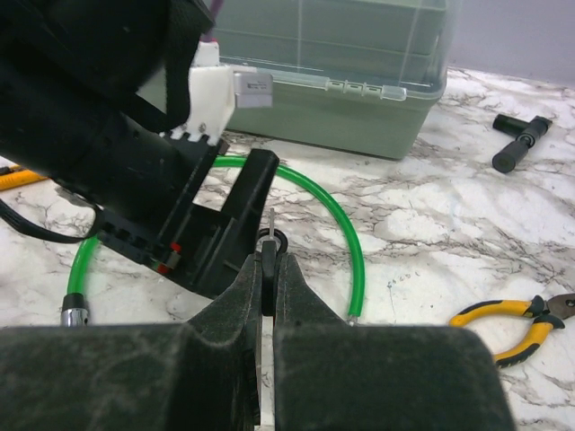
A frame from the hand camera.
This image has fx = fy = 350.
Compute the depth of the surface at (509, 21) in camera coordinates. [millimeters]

Close to 544 mm.

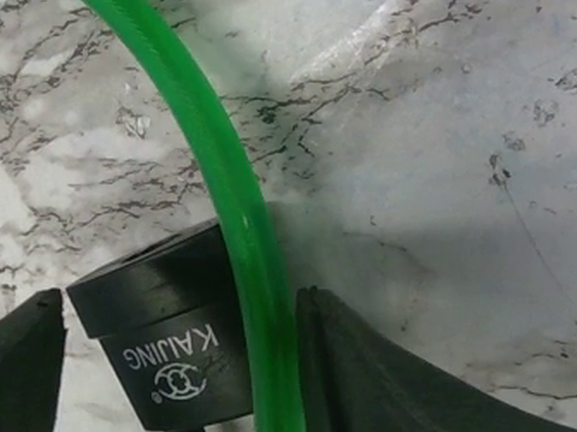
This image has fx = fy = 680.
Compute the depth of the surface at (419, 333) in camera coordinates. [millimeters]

Close to 171 mm.

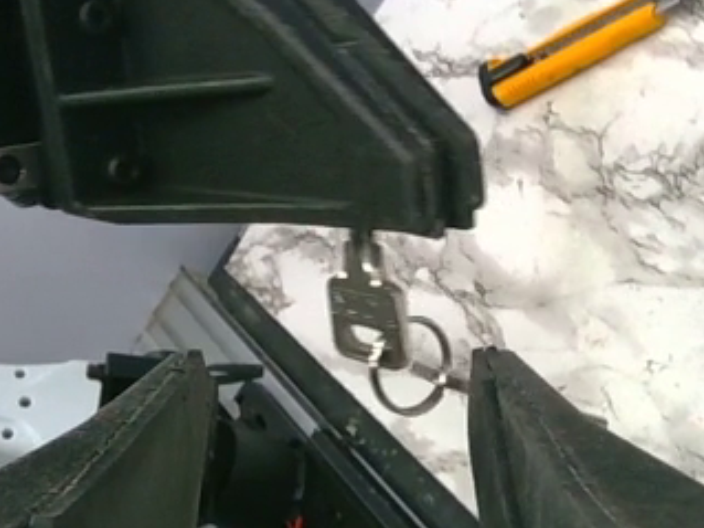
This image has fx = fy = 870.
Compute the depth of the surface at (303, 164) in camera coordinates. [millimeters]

Close to 144 mm.

